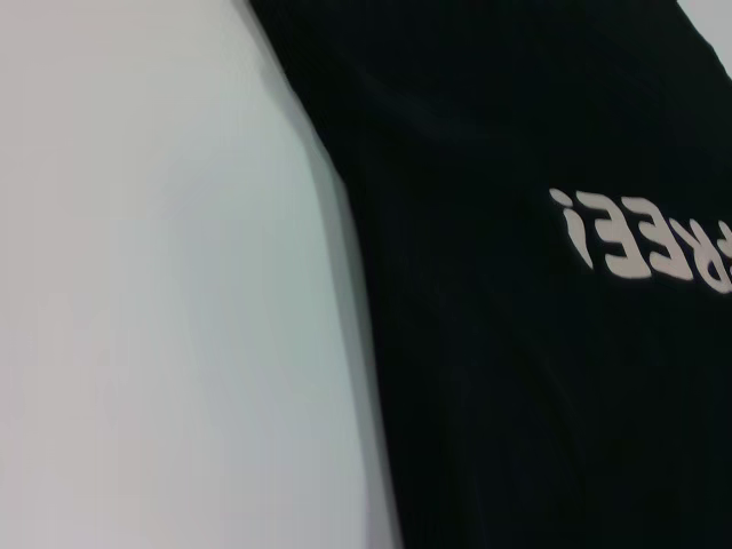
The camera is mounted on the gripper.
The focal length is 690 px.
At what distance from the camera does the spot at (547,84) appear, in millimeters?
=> around 428 mm
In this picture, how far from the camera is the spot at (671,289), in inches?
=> around 14.4 in
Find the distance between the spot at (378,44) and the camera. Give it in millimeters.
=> around 346 mm
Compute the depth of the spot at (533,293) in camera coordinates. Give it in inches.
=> around 11.6 in
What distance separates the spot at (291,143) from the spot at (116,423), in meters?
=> around 0.137 m
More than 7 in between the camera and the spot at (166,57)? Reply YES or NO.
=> YES
